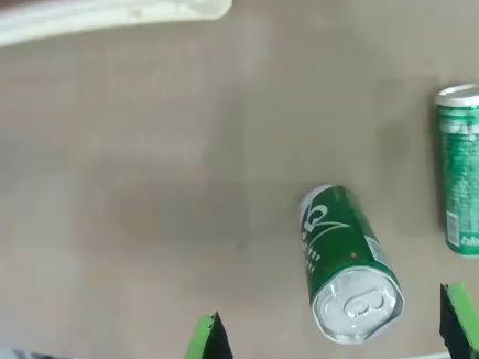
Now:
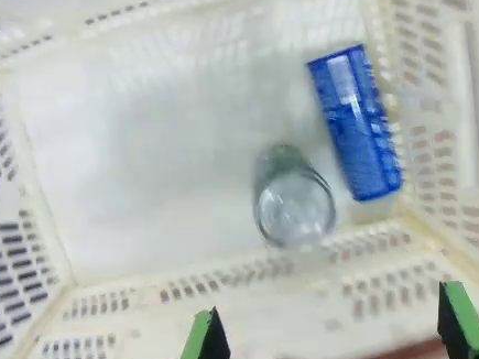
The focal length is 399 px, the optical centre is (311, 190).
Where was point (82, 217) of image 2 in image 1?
out of view
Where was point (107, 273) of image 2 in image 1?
out of view
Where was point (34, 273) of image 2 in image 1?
out of view
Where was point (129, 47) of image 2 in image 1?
out of view
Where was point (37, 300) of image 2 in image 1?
out of view
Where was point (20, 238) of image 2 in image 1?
out of view
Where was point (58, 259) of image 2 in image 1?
out of view
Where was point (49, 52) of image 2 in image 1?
out of view
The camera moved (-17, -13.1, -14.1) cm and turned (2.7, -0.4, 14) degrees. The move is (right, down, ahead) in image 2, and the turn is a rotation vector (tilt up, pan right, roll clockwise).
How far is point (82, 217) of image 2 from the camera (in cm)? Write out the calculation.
Match in image 1: out of view, so can't triangulate
Depth by eye: about 33.0 cm
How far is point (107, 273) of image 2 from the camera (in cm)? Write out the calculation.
Match in image 1: out of view, so can't triangulate
Depth by eye: about 34.9 cm
